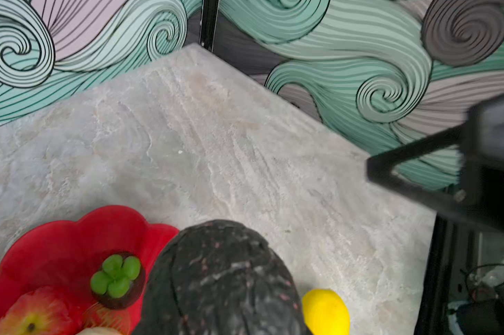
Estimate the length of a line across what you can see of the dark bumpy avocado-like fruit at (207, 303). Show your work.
Physical size ≈ 4.8 cm
Opposite edges: (143, 303), (300, 303)
Apparent size = 300 - 143 = 157 px
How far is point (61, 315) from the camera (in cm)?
22.5
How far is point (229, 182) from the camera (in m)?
0.425
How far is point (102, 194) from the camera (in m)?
0.372
